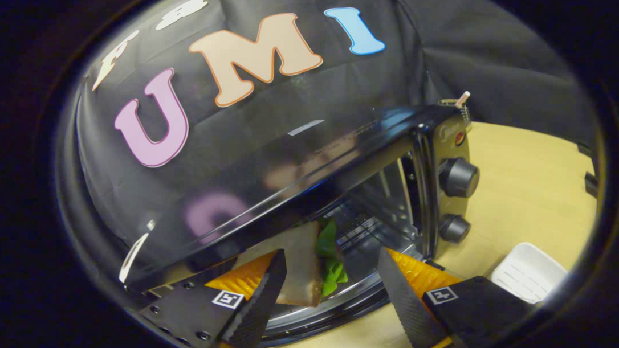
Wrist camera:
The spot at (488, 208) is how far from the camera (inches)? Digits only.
7.0
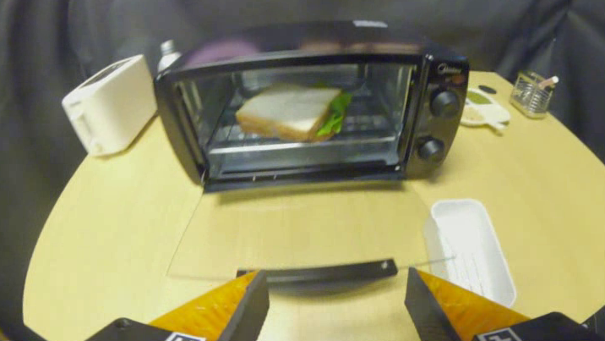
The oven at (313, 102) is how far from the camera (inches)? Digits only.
13.0
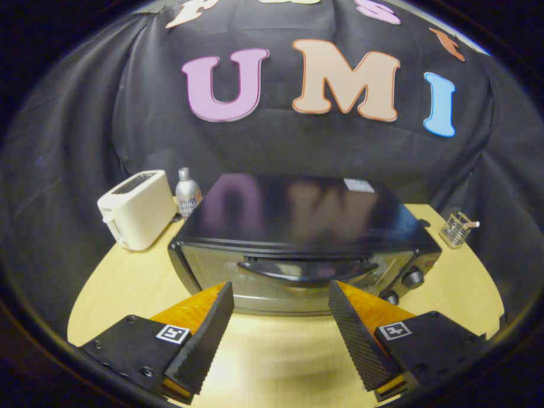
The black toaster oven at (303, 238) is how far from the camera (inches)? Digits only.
7.6
